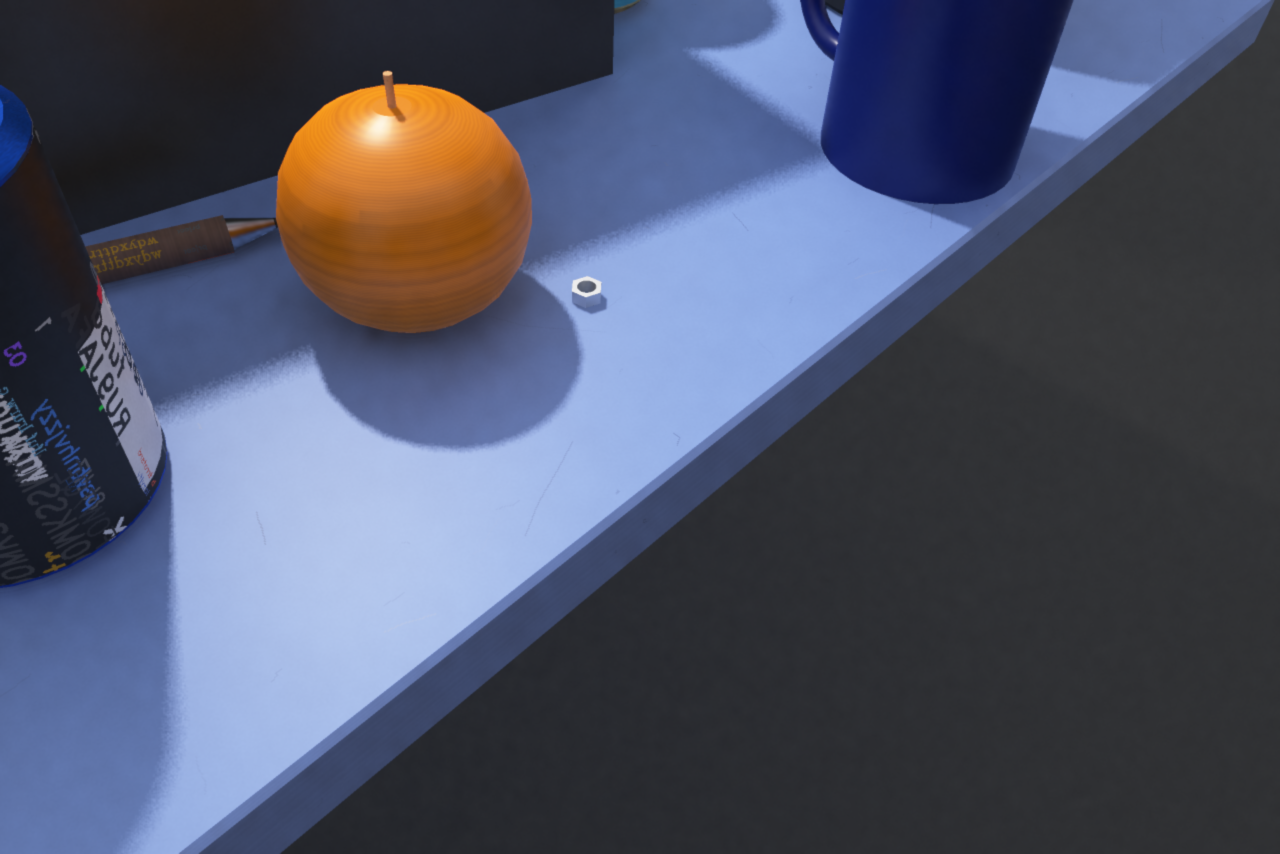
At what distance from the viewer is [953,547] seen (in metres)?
1.09

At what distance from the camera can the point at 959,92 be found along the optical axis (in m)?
0.37

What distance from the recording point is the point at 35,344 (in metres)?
0.23

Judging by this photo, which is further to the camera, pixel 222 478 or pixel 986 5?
pixel 986 5

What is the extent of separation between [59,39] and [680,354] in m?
0.22

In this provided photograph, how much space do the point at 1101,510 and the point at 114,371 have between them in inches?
42.73

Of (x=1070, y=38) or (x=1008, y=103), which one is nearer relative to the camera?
(x=1008, y=103)

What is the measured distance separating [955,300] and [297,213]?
3.923 feet

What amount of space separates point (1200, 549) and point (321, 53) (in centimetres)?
104.7

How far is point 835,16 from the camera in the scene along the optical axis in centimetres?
51.4

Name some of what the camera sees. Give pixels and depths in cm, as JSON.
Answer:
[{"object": "nut", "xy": [586, 287], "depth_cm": 36.0}]

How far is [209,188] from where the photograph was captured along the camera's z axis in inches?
15.30

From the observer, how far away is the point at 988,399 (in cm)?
125.0

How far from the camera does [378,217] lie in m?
0.29

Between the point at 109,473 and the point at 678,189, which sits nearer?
the point at 109,473

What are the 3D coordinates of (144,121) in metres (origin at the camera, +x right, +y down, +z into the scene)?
(-0.170, -0.105, 0.360)

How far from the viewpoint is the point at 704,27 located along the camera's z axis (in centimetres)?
50.0

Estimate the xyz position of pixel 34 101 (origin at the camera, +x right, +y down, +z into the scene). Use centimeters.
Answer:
(-19.3, -10.4, 33.6)
